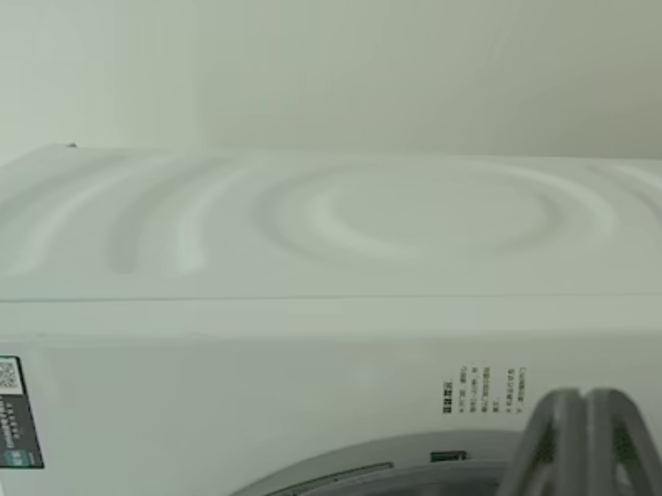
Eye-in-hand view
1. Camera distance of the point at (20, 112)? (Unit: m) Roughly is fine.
1.09 metres
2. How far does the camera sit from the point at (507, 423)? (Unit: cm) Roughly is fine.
45 centimetres
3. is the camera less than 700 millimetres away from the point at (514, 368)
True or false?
true
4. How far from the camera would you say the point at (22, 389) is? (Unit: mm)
470 millimetres
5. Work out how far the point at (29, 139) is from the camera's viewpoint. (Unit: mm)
1094 millimetres
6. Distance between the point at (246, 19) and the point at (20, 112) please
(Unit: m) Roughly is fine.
0.28 metres
